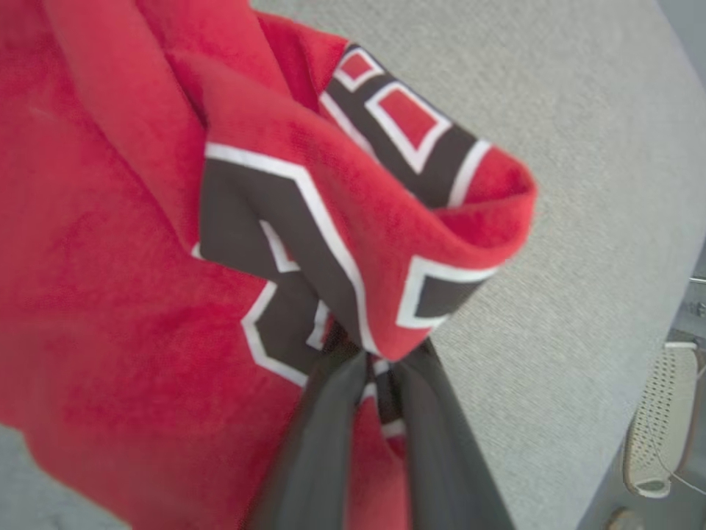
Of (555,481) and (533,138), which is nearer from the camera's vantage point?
(533,138)

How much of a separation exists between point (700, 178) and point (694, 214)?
0.081 feet

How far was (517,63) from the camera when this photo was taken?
165 millimetres

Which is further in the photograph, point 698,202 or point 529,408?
point 698,202

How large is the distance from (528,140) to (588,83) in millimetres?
54

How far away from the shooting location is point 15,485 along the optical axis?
0.133 meters

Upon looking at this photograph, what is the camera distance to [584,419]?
0.212m

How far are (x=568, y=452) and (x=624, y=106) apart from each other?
20.3 cm

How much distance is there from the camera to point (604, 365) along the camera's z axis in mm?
212

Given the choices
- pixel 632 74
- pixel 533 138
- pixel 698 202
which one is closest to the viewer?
pixel 533 138

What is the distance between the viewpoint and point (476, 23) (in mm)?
155

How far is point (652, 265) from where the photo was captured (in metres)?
0.218

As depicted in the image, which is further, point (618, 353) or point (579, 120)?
point (618, 353)

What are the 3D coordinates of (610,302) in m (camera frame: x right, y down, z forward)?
(0.152, 0.022, 0.207)

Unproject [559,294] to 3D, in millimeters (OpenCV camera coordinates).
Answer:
(111, 16, 191)

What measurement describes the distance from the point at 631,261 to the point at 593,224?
4.3 cm

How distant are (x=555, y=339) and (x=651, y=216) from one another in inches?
4.05

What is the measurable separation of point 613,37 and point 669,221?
0.119 metres

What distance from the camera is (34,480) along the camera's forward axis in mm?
134

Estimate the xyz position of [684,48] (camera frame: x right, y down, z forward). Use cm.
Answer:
(21.2, -13.8, 21.5)

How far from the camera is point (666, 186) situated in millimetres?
216

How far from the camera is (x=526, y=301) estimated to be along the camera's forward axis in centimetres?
18.4

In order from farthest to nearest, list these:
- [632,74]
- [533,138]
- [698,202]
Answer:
[698,202] → [632,74] → [533,138]
